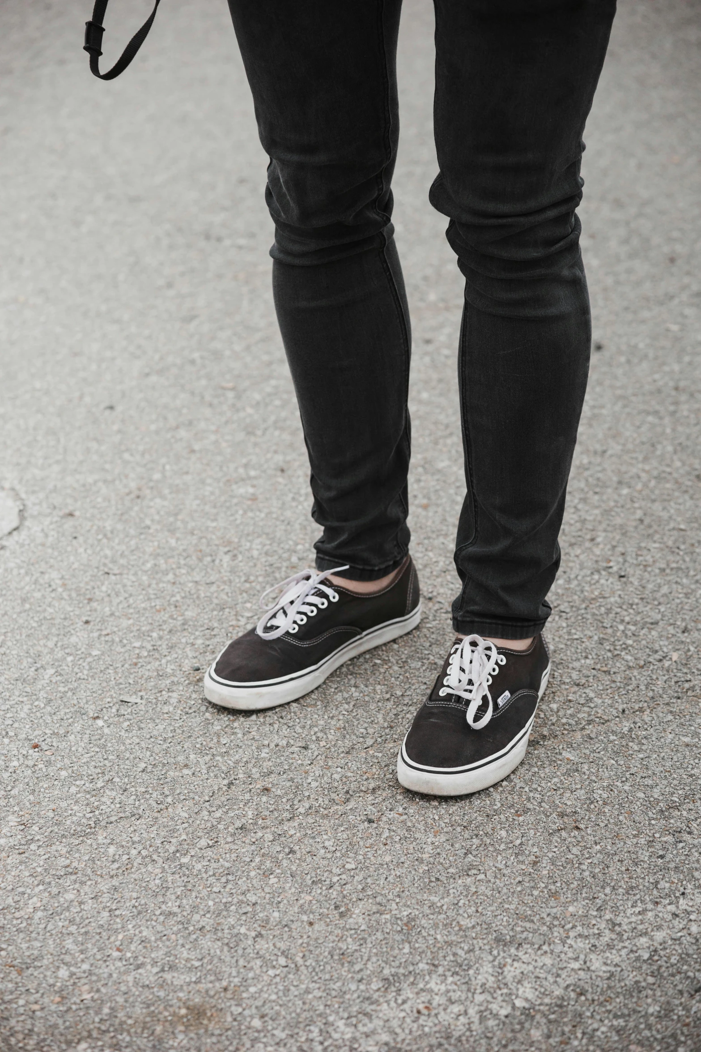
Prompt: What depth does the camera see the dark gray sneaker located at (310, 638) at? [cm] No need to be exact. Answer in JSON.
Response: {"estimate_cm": 170}

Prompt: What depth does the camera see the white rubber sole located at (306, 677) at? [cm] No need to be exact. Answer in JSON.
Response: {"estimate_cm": 169}

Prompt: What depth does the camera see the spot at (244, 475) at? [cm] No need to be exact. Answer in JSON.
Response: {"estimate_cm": 210}

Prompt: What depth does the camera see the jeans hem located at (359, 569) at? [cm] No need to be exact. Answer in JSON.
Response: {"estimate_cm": 173}

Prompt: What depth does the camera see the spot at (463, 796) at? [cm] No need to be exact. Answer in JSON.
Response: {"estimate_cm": 156}

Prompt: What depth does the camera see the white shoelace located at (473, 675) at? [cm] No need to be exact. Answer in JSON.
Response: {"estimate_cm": 159}

